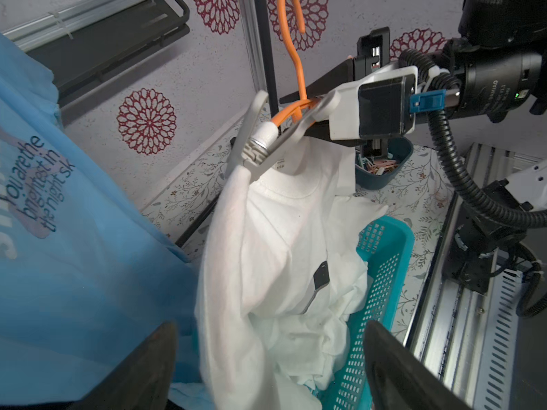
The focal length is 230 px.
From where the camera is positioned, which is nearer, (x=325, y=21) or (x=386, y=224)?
(x=386, y=224)

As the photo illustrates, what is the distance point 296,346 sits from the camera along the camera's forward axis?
1.135 ft

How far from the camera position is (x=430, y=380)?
62 mm

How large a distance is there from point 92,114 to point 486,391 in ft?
2.918

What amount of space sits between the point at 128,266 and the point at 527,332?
66.6 centimetres

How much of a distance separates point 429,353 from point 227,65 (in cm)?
87.8

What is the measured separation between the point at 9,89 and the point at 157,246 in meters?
0.259

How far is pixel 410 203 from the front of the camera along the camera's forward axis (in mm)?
565

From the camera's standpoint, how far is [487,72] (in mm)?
175

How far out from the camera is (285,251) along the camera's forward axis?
18.0 centimetres

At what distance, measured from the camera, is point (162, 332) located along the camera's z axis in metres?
0.085

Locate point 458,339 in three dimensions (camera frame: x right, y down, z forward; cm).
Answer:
(32.5, 22.1, 40.2)

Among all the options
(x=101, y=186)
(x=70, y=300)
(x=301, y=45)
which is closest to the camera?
(x=70, y=300)

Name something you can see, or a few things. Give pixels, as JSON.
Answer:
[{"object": "whitish clothespin", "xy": [255, 142]}]

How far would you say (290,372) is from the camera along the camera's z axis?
342mm

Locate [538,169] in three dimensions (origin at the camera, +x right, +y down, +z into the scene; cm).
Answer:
(40.7, -5.0, 34.9)

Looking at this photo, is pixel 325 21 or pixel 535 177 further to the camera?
pixel 325 21

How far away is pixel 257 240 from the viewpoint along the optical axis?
0.161 metres
